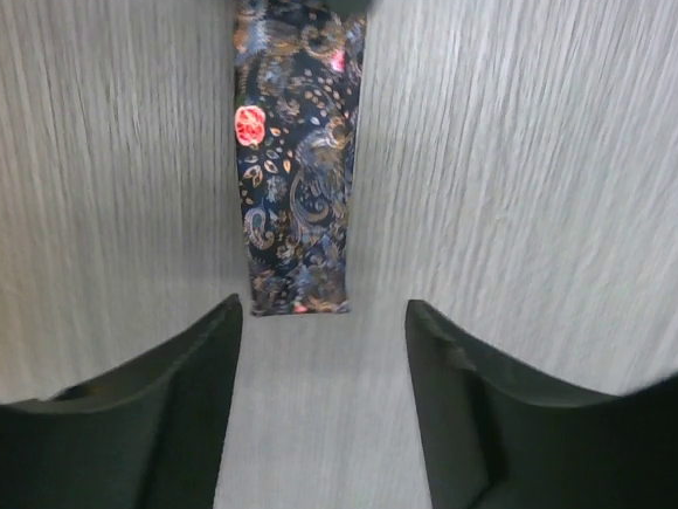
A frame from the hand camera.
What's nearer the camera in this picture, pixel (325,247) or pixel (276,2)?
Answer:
pixel (276,2)
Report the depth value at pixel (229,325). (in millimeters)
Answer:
approximately 129 mm
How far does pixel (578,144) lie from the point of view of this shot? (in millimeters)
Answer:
approximately 162 mm
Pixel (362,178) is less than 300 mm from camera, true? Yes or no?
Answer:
yes
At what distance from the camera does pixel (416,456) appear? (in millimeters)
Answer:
approximately 217 mm
